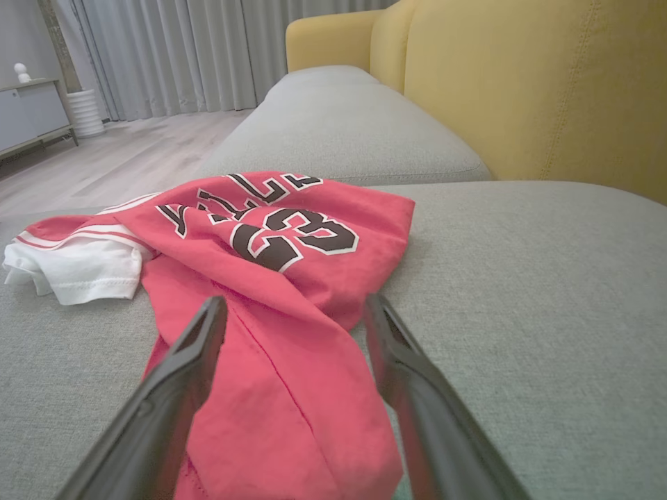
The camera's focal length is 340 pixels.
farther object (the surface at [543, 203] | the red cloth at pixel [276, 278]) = The surface at [543, 203]
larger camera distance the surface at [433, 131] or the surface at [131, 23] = The surface at [131, 23]
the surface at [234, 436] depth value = 0.13m
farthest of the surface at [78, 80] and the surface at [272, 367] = The surface at [78, 80]
